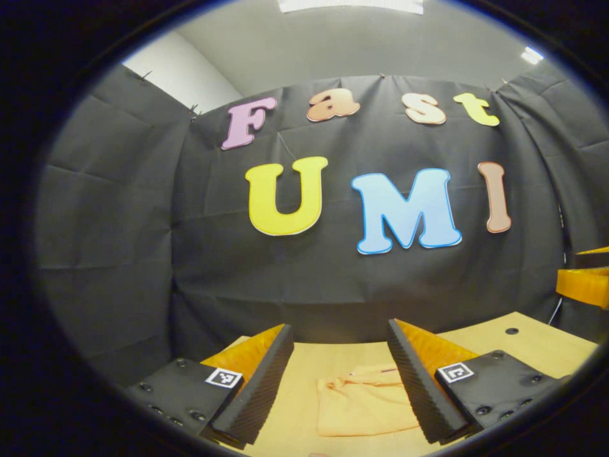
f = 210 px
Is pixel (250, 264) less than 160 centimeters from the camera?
Yes.
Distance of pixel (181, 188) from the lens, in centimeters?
Looks like 92.3 centimeters.
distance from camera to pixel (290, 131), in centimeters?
Roughly 79.9 centimeters.
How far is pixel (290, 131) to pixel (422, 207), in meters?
About 0.647 meters, straight-line.
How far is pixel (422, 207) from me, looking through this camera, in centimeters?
The depth is 56.8 centimeters.
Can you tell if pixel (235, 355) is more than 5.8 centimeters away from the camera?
Yes.
